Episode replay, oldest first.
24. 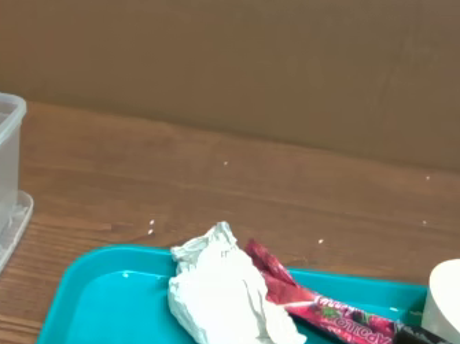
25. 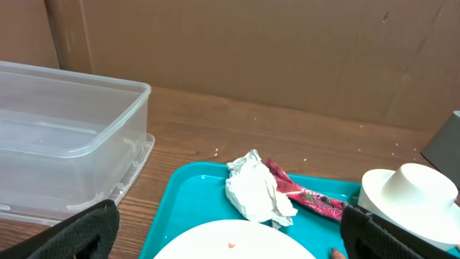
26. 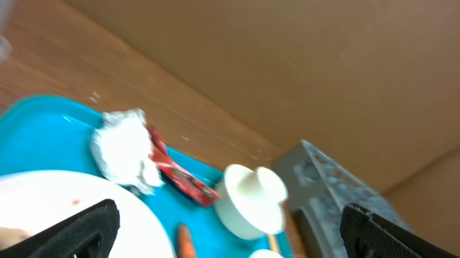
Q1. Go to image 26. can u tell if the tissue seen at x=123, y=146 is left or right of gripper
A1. I'd say left.

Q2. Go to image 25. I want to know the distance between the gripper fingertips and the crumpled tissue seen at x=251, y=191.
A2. It measures 8.0 in.

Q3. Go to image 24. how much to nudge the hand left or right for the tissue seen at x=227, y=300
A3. 1.3 in right, roughly.

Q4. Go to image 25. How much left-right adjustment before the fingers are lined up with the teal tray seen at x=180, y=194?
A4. Close to 2.6 in left.

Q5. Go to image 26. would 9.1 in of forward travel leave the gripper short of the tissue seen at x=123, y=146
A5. nope

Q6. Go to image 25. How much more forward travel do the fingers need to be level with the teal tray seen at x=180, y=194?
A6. Roughly 6.7 in ahead of the tips.

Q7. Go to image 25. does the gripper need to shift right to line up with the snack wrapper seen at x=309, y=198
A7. yep

